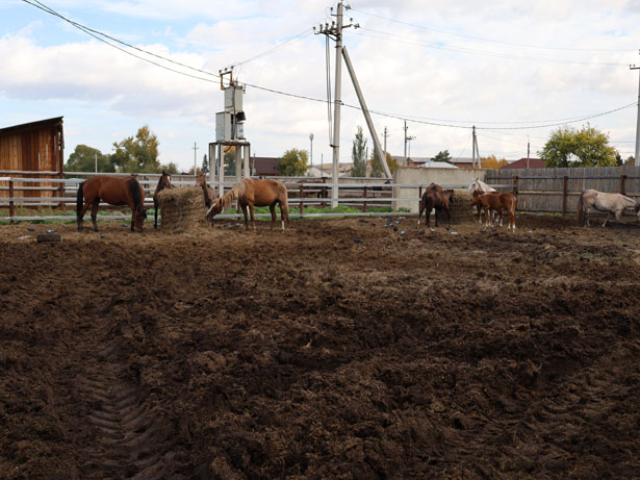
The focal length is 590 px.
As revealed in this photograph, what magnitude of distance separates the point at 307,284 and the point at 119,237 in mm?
5979

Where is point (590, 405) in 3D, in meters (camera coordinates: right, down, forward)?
(1.62, 0.99, 3.52)

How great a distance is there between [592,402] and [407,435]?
1242mm

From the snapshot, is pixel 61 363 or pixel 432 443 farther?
pixel 61 363

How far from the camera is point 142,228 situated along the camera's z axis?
41.7 feet

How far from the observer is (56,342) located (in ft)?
16.8

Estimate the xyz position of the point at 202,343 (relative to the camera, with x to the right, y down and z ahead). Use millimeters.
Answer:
(-965, 846, 4894)

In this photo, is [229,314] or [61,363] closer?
[61,363]

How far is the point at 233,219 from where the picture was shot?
649 inches

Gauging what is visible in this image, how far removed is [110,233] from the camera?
12.3m

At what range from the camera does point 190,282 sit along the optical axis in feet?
24.3

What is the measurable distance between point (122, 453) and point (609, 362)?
11.1 feet

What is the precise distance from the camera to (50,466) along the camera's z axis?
3049 mm

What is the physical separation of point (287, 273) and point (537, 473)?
5158mm

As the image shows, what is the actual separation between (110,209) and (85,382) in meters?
15.4

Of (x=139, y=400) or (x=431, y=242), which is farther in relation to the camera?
(x=431, y=242)

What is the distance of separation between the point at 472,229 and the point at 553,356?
10652mm

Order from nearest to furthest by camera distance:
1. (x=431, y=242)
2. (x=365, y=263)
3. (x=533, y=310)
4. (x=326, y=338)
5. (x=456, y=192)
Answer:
(x=326, y=338) → (x=533, y=310) → (x=365, y=263) → (x=431, y=242) → (x=456, y=192)

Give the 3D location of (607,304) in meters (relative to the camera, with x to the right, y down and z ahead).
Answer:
(2.94, 0.66, 6.00)

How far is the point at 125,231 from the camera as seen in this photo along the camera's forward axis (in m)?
12.8

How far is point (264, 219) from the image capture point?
17089mm

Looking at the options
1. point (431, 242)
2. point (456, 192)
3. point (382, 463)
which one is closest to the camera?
point (382, 463)

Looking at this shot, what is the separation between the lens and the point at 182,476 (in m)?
3.00
